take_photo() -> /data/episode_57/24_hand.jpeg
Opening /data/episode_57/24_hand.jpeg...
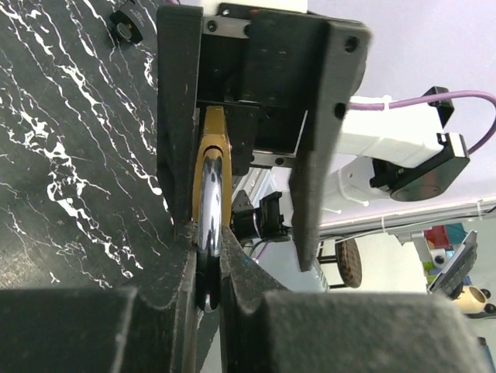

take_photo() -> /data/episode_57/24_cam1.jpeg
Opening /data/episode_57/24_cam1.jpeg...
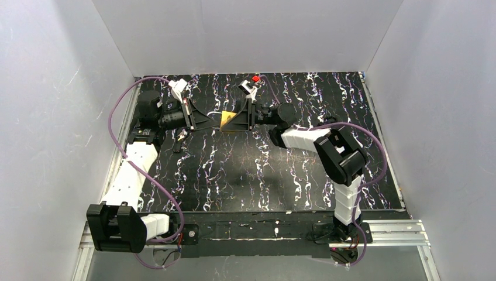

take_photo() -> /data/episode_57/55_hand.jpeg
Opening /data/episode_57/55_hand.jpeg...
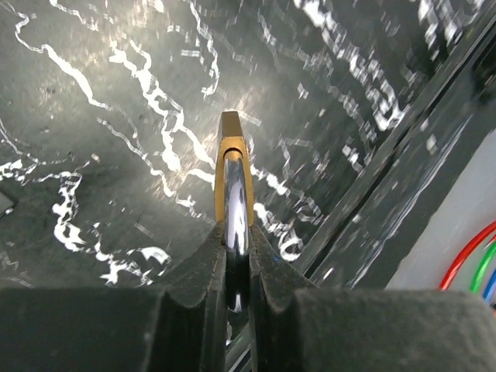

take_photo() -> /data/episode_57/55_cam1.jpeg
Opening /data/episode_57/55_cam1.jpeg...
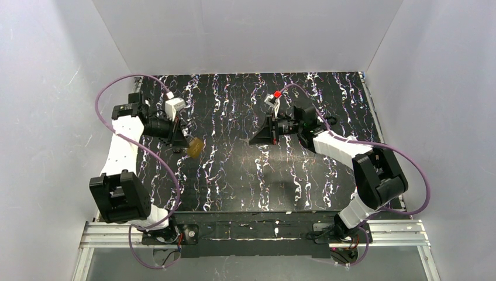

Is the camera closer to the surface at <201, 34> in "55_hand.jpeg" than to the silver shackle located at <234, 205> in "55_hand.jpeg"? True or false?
False.

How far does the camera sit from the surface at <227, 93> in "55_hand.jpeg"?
The photo places the surface at <227, 93> in "55_hand.jpeg" at a depth of 32.3cm.

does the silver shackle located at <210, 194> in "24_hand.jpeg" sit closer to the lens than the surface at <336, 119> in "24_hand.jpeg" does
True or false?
True.

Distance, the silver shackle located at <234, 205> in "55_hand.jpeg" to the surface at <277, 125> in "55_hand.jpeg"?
Measured point to point, the silver shackle located at <234, 205> in "55_hand.jpeg" and the surface at <277, 125> in "55_hand.jpeg" are 23.7cm apart.

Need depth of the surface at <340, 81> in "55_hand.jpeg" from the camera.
The camera depth at the surface at <340, 81> in "55_hand.jpeg" is 38.5cm.

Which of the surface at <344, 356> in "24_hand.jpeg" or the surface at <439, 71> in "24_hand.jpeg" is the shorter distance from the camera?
Of the surface at <344, 356> in "24_hand.jpeg" and the surface at <439, 71> in "24_hand.jpeg", the camera is closer to the surface at <344, 356> in "24_hand.jpeg".

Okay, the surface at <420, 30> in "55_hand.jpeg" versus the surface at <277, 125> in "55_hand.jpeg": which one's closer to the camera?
Of the surface at <420, 30> in "55_hand.jpeg" and the surface at <277, 125> in "55_hand.jpeg", the lower depth value goes to the surface at <277, 125> in "55_hand.jpeg".

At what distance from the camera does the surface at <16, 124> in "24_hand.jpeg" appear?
Looking through the camera, the surface at <16, 124> in "24_hand.jpeg" is about 34.9cm away.

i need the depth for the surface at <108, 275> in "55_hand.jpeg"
The camera is separated from the surface at <108, 275> in "55_hand.jpeg" by 29.2cm.

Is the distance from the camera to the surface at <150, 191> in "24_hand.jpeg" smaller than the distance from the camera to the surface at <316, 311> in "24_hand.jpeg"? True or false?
False.

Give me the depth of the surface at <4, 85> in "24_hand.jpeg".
The distance from the camera to the surface at <4, 85> in "24_hand.jpeg" comes out to 34.5cm.

